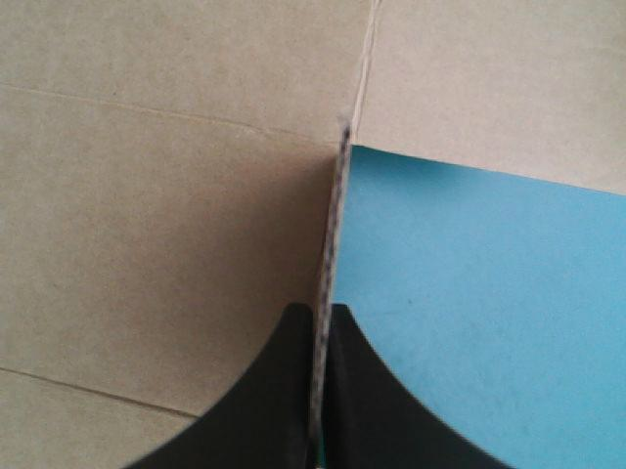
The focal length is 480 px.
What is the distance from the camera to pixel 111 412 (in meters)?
0.215

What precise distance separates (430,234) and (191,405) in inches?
5.30

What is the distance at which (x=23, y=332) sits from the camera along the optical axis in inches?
8.20

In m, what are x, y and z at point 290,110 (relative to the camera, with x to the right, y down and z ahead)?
(-0.009, -0.045, 0.217)

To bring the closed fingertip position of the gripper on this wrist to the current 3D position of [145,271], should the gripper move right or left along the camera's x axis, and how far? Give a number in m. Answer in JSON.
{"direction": "left", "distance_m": 0.074}

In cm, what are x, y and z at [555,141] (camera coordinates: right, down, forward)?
(11.7, -3.4, 23.4)

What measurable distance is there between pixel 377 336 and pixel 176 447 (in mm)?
175

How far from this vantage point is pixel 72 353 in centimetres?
21.1

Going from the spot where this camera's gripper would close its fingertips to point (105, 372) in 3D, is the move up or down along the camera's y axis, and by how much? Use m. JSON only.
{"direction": "down", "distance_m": 0.038}

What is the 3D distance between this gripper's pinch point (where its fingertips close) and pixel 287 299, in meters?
0.100

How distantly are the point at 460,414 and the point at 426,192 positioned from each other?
10.9 centimetres

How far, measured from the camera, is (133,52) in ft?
0.681

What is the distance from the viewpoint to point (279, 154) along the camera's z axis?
0.217 metres

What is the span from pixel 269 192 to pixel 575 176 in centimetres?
14.8

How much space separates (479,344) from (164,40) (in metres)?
0.201

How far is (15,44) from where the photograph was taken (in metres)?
0.202

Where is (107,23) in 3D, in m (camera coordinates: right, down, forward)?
(-0.086, -0.079, 0.206)

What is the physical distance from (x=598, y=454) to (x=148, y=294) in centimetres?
23.7

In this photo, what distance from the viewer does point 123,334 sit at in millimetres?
213

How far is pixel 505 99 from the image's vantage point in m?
0.229

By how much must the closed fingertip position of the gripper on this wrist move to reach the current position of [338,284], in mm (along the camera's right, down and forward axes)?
(11, 2, 103)

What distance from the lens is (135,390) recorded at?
0.707ft
